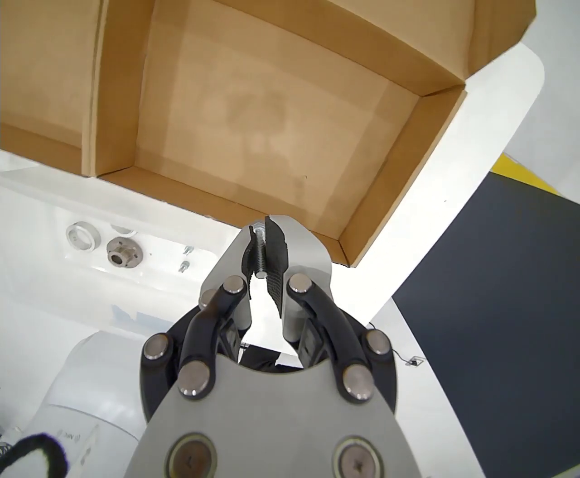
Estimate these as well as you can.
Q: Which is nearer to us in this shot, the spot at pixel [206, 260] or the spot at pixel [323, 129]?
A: The spot at pixel [323, 129].
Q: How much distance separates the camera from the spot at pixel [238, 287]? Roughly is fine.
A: Approx. 9cm.
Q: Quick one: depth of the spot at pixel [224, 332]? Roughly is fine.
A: Approx. 8cm.
